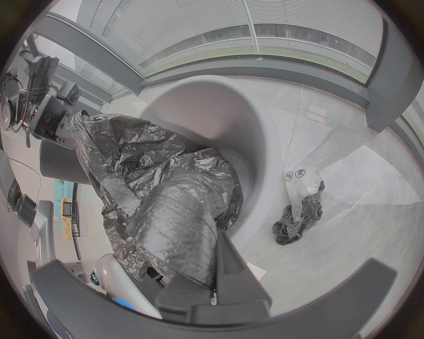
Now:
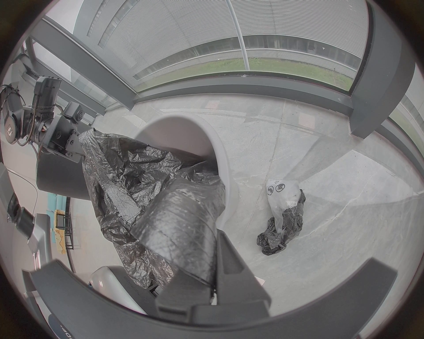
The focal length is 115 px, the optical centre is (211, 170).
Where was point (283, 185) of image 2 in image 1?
[303, 171]
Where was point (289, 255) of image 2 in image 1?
[302, 246]
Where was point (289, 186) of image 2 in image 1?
[310, 172]
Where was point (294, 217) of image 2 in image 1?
[314, 204]
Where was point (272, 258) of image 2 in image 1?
[286, 249]
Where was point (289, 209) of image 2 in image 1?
[310, 195]
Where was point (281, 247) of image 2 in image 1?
[298, 237]
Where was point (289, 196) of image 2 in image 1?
[310, 182]
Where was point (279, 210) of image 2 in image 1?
[298, 197]
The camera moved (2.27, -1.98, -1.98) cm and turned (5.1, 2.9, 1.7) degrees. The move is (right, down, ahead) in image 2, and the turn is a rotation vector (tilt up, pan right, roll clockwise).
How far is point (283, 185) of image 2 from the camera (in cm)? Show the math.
Match in image 1: (303, 171)
Lens distortion: too large to triangulate
Depth by eye ≈ 23.3 cm
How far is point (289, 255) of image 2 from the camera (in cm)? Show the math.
Match in image 1: (302, 246)
Lens distortion: too large to triangulate
Depth by eye ≈ 22.5 cm
